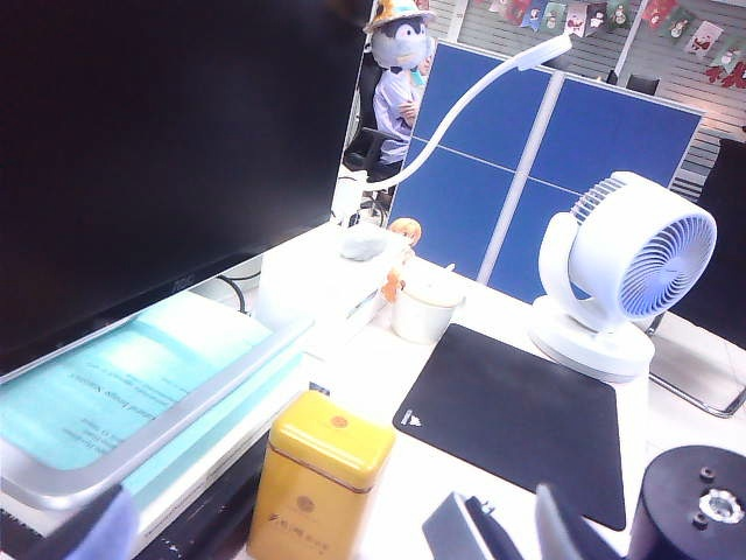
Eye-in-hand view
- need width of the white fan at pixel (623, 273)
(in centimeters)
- That'd be about 22.1 centimeters.
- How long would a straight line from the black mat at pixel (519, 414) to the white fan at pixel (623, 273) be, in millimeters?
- 254 millimeters or so.
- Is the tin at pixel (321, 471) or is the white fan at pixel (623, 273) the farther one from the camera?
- The white fan lies farther out.
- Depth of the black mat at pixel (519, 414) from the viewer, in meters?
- It's about 0.696 meters away.
